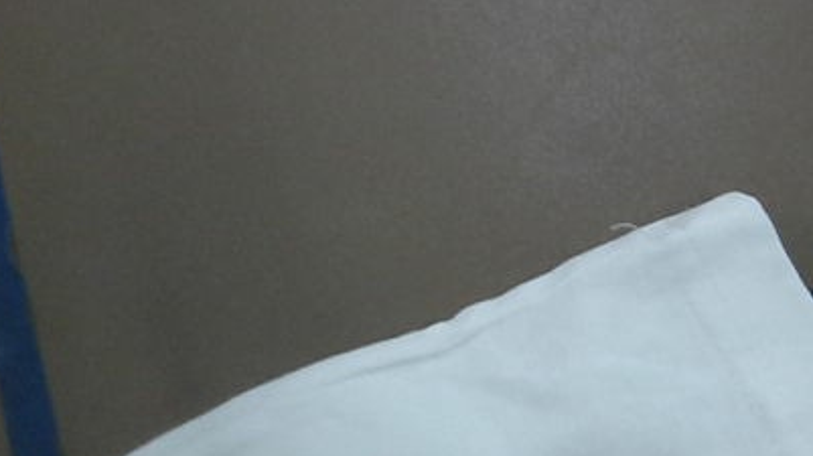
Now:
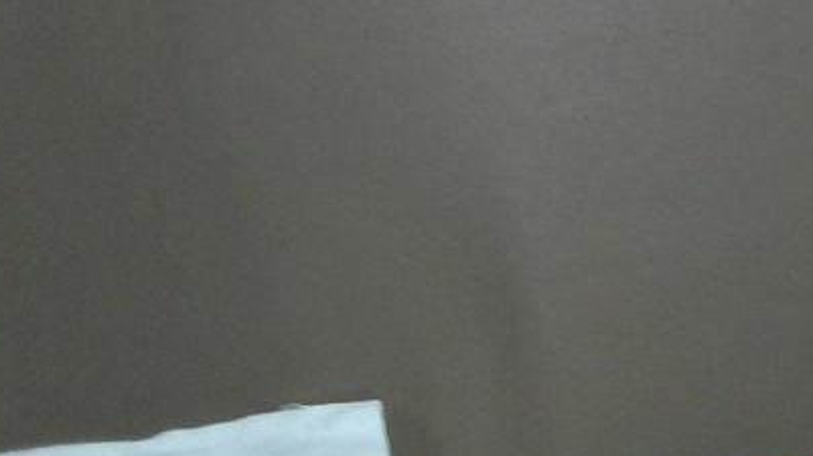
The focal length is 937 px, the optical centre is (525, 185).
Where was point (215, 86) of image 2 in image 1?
out of view
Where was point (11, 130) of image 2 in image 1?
out of view
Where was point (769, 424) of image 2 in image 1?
out of view
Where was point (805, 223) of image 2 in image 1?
out of view
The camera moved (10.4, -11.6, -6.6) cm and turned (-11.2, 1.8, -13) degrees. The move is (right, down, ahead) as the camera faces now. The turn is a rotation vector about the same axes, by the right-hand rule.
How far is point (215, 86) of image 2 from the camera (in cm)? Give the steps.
Same point in image 1: out of view, so can't triangulate
Depth ≈ 30.5 cm
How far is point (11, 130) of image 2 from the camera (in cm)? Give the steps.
Same point in image 1: out of view, so can't triangulate
Depth ≈ 29.6 cm
